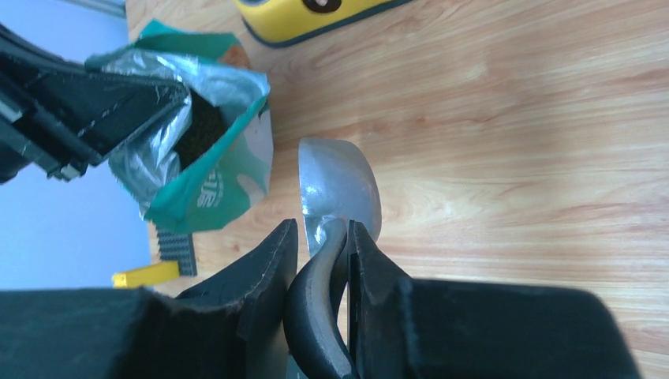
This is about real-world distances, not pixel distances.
<question>Could you work out the distance between the spot at (656, 150) and the spot at (437, 54)?</question>
<answer>19 cm</answer>
<question>Give the depth of the spot at (290, 259) relative to the camera.</question>
<answer>12 cm</answer>
<question>By how much does the camera's distance to the spot at (166, 274) exceed its distance to the spot at (437, 54)?</question>
<answer>33 cm</answer>
